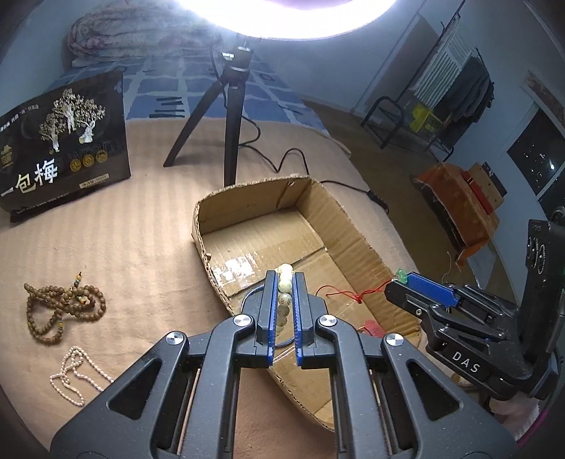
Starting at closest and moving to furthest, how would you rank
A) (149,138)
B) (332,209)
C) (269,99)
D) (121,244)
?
(121,244)
(332,209)
(149,138)
(269,99)

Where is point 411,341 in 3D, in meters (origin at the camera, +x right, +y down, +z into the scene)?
(0.156, 0.144, 0.201)

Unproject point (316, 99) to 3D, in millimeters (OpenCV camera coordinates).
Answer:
(296, -1075, 1676)

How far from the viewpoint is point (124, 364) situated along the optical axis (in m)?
0.13

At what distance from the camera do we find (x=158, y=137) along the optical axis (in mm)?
312

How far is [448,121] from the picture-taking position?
5.325ft

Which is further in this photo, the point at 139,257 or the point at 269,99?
the point at 269,99

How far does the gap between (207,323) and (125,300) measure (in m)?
0.09

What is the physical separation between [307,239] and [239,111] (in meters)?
0.19

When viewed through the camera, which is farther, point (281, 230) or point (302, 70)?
point (302, 70)

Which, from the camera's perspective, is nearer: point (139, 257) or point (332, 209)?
point (139, 257)

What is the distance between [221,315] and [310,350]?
0.16 meters

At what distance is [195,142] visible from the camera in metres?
0.34

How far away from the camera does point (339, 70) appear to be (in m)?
1.45

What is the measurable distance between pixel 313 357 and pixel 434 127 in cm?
243.9

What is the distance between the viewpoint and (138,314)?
167 mm

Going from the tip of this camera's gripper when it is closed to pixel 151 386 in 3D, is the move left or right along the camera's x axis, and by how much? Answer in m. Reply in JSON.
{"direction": "left", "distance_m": 0.043}

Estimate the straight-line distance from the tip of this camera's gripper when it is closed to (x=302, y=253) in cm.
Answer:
14.8

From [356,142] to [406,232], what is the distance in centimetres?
79.2

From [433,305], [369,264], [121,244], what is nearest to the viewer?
[433,305]

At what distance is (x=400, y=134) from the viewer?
6.706 ft

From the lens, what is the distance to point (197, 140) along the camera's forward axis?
34.4 cm

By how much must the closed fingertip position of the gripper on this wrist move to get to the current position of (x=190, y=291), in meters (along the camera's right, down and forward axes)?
(-0.096, 0.037, 0.074)

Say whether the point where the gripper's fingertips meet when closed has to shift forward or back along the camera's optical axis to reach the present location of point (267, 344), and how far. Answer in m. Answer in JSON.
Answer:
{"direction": "back", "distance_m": 0.059}

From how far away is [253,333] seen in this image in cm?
7.6

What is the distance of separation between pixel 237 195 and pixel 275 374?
178 mm

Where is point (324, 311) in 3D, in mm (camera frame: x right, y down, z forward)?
(18, 39, 90)
